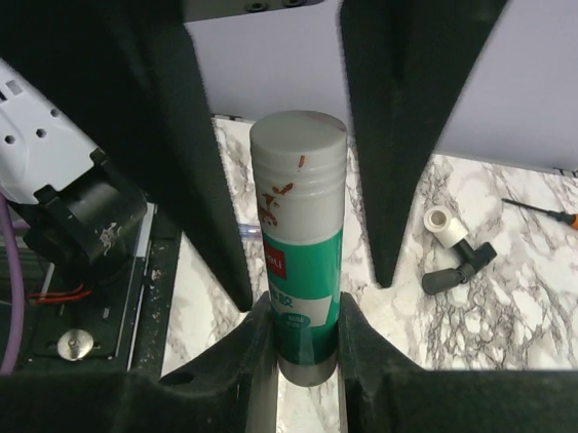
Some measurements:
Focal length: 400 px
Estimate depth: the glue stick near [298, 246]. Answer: approximately 8.8cm
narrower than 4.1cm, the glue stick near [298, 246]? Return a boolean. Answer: true
